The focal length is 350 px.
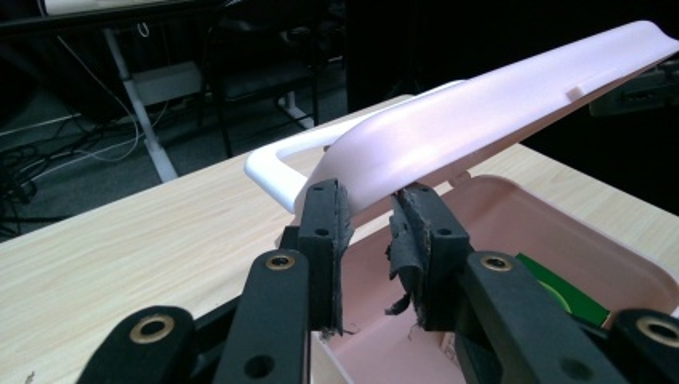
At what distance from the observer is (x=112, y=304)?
35.9 centimetres

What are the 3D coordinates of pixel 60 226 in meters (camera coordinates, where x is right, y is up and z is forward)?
(-0.364, -0.044, 0.449)

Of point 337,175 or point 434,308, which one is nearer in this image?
point 434,308

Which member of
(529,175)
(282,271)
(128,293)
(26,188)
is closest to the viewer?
(282,271)

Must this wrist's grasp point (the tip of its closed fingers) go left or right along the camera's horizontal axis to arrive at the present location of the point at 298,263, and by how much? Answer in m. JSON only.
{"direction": "left", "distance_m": 0.018}

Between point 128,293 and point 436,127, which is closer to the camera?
point 436,127

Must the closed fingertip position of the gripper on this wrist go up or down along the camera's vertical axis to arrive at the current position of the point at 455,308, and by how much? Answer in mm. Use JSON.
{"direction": "down", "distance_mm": 19}

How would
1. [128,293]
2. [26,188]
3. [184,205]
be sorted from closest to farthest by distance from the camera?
[128,293] < [184,205] < [26,188]

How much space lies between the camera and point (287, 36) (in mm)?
1444

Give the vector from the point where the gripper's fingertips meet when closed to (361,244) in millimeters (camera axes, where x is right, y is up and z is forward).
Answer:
(6, -31, 145)

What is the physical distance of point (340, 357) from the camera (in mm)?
312

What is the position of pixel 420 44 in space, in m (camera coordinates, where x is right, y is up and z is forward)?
(0.268, 0.495, 1.154)

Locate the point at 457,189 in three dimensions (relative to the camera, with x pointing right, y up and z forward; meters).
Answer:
(0.102, 0.002, 0.301)

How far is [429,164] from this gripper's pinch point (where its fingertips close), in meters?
0.026

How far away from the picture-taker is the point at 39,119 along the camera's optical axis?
5.664ft

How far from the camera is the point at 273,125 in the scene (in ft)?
6.173

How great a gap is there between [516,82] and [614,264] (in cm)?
21.1

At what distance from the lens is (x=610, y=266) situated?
0.850ft

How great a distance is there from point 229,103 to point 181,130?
73.3cm

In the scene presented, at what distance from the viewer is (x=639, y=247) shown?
40.6 centimetres

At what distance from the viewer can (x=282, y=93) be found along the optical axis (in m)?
1.371

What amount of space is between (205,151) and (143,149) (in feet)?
1.049

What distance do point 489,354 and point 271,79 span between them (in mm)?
1388

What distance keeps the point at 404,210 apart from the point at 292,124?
73.30 inches

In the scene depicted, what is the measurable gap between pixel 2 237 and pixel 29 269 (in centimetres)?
124.8

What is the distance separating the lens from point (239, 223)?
450 millimetres

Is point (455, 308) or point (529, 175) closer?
point (455, 308)
